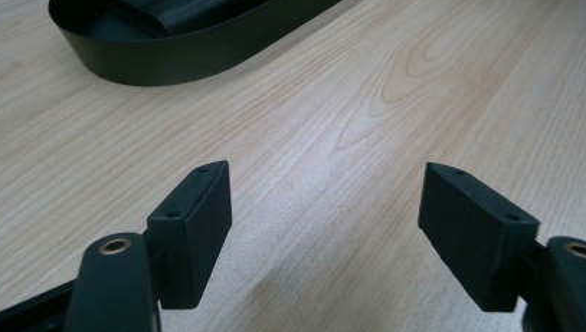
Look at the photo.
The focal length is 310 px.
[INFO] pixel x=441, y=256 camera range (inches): 3
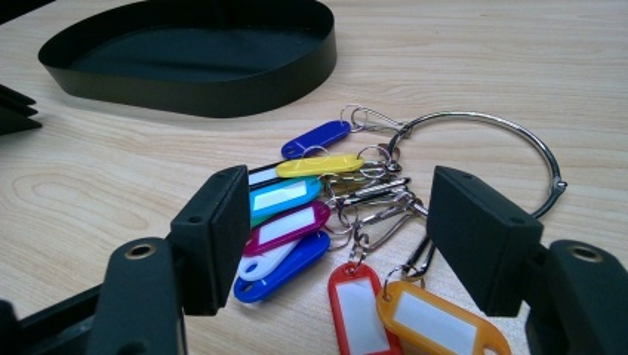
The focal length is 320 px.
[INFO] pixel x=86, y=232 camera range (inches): 7
